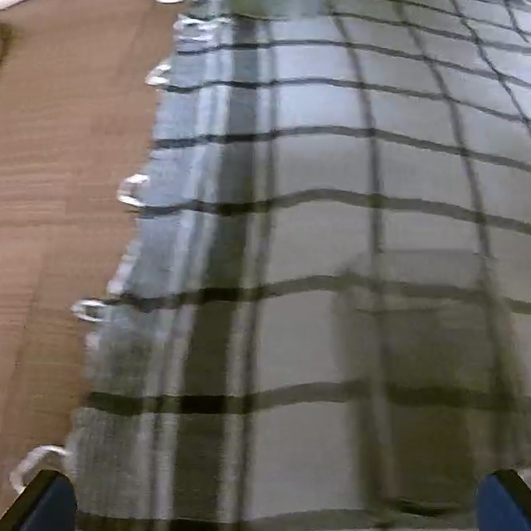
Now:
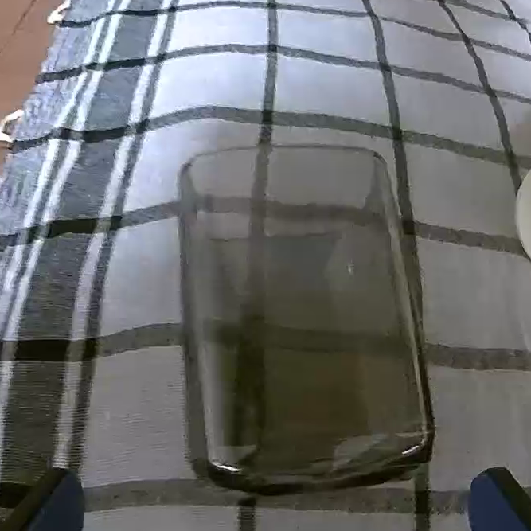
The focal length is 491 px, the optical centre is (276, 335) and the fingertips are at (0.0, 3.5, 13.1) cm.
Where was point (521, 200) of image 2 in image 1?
out of view
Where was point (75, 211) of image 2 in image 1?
[219, 280]
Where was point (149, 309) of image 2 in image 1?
[298, 370]
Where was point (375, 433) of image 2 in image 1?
[479, 468]
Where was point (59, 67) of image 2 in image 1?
[173, 134]
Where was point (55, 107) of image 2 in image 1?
[179, 176]
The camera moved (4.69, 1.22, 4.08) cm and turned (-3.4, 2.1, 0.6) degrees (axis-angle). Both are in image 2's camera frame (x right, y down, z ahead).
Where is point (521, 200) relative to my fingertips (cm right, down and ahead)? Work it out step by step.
In image 1: out of view, so can't triangulate
Estimated depth ~ 16.9 cm
Right of the camera ~ 9.6 cm
Down from the camera ~ -5.3 cm
Offset = (right, down, depth) - fingertips = (9.6, -5.3, 16.9) - (0.0, 3.5, 13.1) = (9.6, -8.8, 3.8) cm
Is that point where the fingertips would close? no
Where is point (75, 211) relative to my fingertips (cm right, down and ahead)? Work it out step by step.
In image 1: (219, 280)
Lens distortion: too large to triangulate
Estimated depth ~ 18.5 cm
Right of the camera ~ -8.3 cm
Down from the camera ~ -5.1 cm
Offset = (right, down, depth) - fingertips = (-8.3, -5.1, 18.5) - (0.0, 3.5, 13.1) = (-8.3, -8.6, 5.4) cm
Is that point where the fingertips would close? no
